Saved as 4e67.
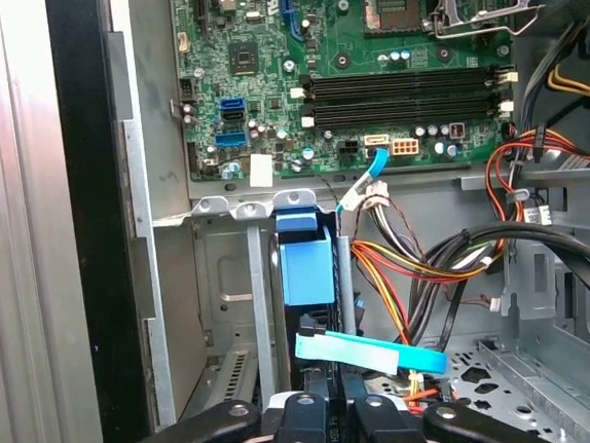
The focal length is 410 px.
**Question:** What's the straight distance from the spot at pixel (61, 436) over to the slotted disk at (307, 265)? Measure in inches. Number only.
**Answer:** 12.0

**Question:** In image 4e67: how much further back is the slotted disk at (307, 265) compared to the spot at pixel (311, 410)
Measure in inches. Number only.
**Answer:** 2.4

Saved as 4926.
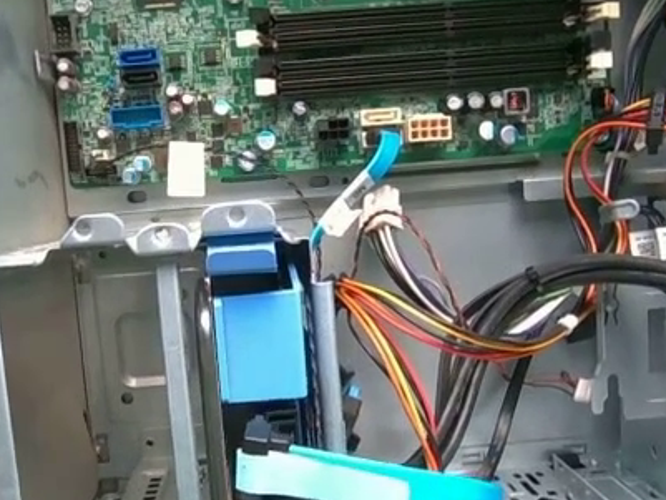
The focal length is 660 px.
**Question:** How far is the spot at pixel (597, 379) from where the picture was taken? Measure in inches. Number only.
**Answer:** 10.8

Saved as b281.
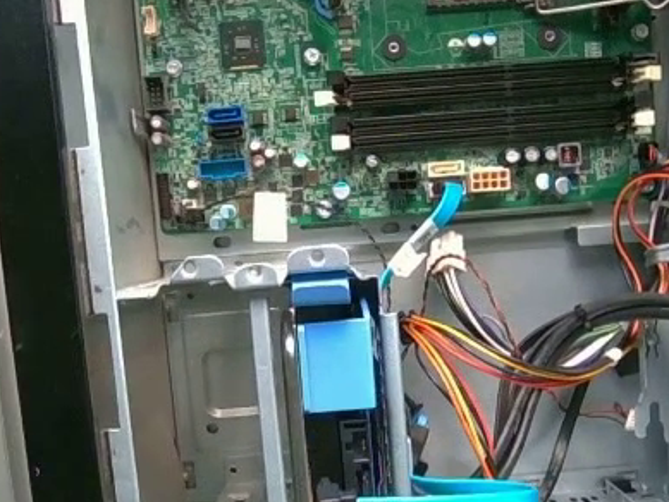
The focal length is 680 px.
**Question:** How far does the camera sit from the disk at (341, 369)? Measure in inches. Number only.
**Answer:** 7.6

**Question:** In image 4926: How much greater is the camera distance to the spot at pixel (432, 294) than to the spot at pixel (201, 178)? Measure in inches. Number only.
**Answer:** 1.8

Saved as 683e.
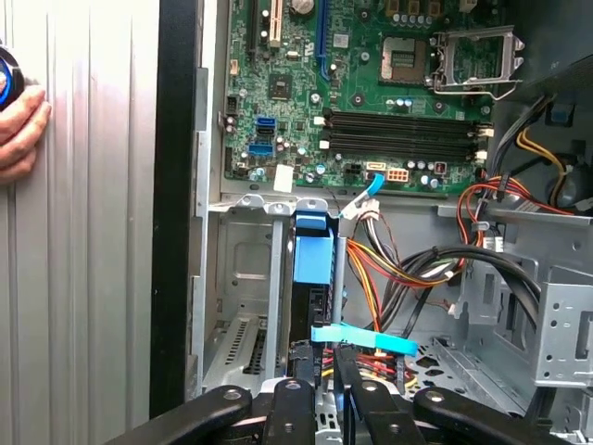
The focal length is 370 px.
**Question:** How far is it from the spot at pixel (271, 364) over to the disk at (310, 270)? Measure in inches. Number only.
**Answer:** 2.4

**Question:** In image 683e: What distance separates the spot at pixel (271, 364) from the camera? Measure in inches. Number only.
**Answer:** 8.5

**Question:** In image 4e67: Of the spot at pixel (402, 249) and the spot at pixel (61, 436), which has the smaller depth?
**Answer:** spot at pixel (402, 249)

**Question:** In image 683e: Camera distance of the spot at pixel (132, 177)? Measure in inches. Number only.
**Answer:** 14.1

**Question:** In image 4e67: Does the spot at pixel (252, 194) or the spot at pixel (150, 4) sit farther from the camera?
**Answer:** spot at pixel (252, 194)

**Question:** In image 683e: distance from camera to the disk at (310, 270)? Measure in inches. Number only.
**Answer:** 8.1

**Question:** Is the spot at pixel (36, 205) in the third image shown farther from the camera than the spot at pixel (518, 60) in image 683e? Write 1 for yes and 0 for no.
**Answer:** 0

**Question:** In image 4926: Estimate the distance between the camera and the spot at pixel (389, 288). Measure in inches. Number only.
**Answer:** 12.2

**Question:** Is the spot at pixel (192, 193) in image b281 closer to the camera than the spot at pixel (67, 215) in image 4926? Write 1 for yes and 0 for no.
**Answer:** 0

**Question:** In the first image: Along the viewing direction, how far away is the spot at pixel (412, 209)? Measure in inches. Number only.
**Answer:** 12.6

